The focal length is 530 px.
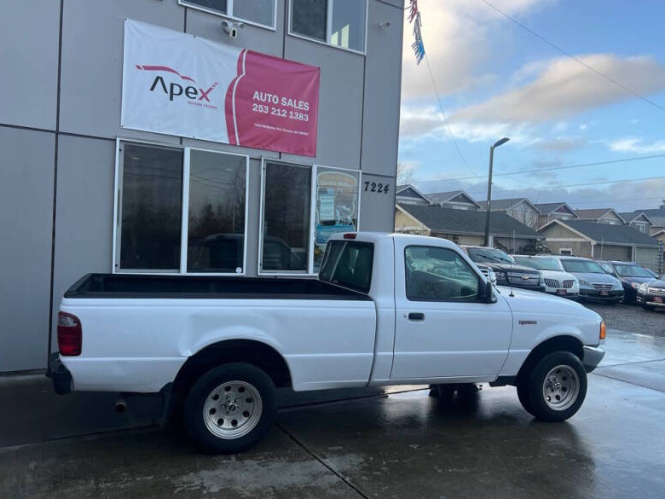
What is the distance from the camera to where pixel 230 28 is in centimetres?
823

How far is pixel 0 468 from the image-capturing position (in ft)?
13.9

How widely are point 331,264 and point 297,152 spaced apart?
3.51 m

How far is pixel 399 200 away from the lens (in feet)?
164

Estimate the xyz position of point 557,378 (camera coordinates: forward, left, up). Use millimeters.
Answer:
(5915, -2494, -1430)

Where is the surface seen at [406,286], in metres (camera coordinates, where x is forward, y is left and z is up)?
(5.18, -0.72, -0.36)

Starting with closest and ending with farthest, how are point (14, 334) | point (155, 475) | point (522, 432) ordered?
1. point (155, 475)
2. point (522, 432)
3. point (14, 334)

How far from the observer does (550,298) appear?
595 centimetres

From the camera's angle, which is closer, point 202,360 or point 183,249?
point 202,360

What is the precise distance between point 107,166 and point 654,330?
12.8 metres

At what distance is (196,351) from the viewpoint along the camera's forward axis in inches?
172

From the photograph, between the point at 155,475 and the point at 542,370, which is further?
the point at 542,370

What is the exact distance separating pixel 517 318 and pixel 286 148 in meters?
5.01

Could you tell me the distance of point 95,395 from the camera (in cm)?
618

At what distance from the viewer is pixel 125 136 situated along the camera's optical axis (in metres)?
7.57

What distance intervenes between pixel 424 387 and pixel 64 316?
4663 millimetres

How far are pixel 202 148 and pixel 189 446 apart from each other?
480 cm

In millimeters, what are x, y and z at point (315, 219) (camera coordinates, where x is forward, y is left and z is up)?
(9361, 292, 523)

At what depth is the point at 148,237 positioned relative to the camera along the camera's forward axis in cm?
779

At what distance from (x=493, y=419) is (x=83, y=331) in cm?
431

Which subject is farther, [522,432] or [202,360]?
[522,432]

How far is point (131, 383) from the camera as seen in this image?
427 centimetres

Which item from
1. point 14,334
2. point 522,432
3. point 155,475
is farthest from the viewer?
point 14,334
